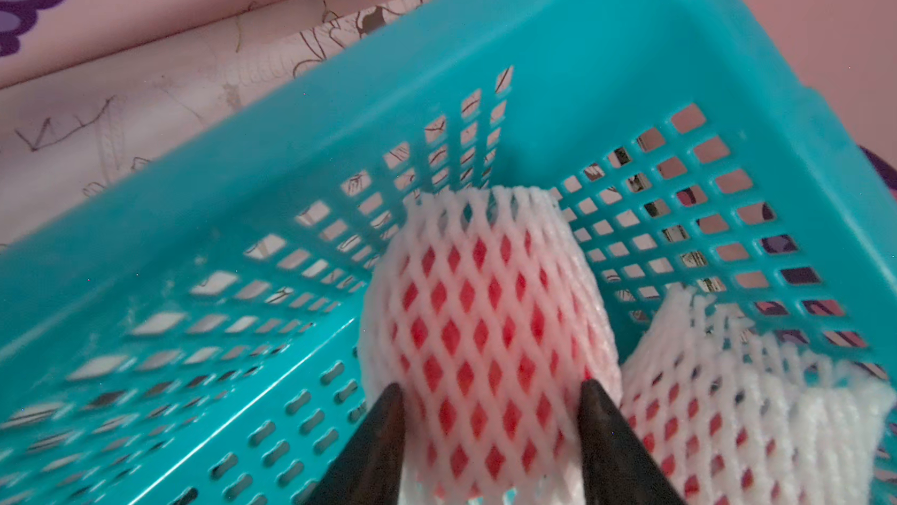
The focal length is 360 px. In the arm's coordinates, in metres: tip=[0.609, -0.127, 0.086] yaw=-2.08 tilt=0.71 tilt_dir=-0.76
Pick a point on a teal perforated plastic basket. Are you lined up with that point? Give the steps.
Teal perforated plastic basket: at (590, 74)
Where the gripper would land, going straight down: (493, 404)
Gap right in the image ≈ 0.024 m
Gap up in the image ≈ 0.083 m
Image right, in the arm's axes = (cos(yaw), sin(yaw)) = (cos(-2.08), sin(-2.08)) = (-0.487, -0.873)
Image up, in the arm's axes = (-sin(yaw), cos(yaw)) = (0.873, -0.487)
Move = gap right * image right + gap up * image up = 0.024 * (-0.487, -0.873) + 0.083 * (0.873, -0.487) = (0.061, -0.061) m
Goal = tip + move = (0.609, -0.127) + (0.061, -0.061) = (0.670, -0.188) m
Length of the move = sqrt(0.061^2 + (-0.061)^2) = 0.086 m
Lined up (within 0.02 m)? 0.086 >= 0.02, so no
